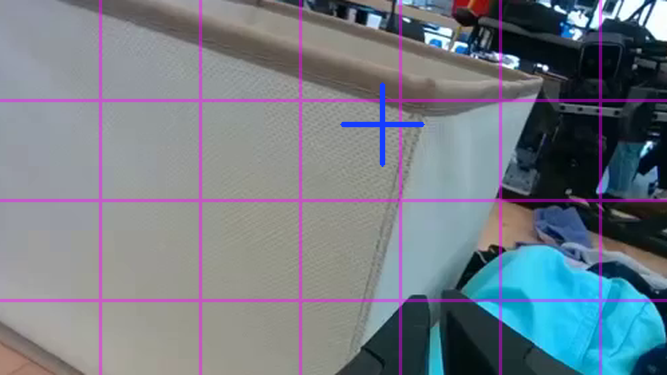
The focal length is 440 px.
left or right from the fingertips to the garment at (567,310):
right
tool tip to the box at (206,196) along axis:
2 inches
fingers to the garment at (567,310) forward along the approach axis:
5 inches
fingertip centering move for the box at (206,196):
left 3 inches and up 1 inch
